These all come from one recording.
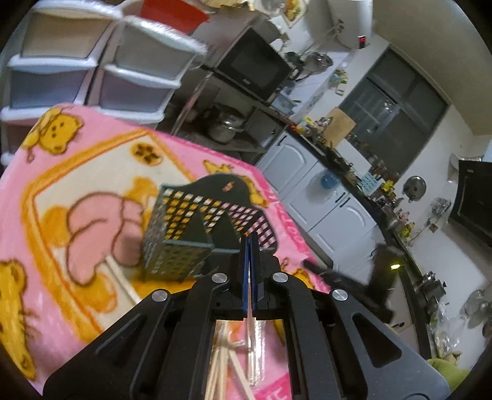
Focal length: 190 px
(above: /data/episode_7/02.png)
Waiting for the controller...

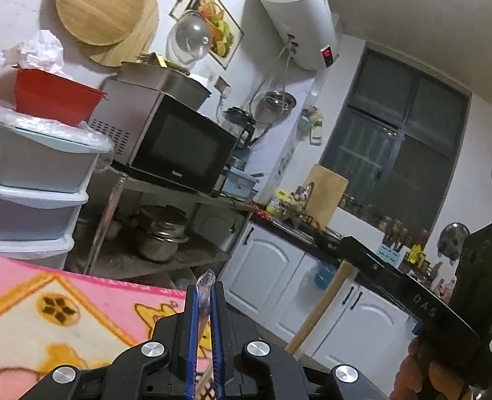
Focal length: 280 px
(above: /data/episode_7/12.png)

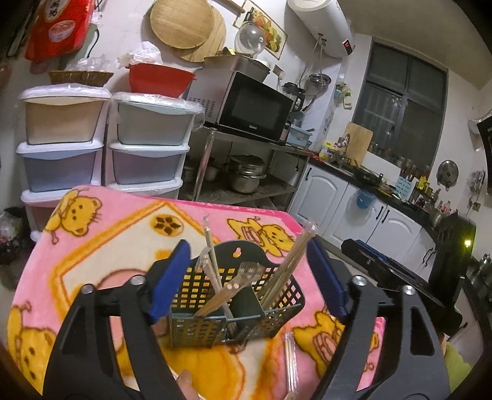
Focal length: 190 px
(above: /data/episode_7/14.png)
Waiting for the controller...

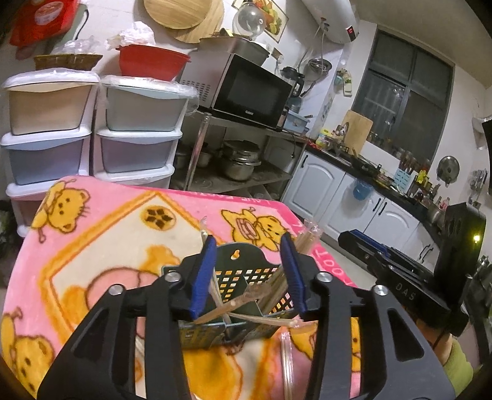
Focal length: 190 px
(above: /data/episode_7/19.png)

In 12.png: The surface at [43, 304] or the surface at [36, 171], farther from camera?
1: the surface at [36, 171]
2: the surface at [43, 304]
1
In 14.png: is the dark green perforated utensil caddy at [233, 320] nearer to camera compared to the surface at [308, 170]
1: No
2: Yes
2
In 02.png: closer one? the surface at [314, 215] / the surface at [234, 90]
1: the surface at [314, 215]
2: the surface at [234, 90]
2
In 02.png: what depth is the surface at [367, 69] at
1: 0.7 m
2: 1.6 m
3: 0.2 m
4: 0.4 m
2
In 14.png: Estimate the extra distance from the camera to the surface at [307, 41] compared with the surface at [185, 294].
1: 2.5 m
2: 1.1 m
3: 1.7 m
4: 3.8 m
2
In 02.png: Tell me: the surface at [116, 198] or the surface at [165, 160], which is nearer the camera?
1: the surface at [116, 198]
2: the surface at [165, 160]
1
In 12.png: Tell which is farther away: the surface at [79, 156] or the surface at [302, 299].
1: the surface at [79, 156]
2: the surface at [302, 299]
2
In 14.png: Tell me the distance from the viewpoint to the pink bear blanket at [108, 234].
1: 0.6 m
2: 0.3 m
2
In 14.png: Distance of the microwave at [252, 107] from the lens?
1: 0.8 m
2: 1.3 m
1
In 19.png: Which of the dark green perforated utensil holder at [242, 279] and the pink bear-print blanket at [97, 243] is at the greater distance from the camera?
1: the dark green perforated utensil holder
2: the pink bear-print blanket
2
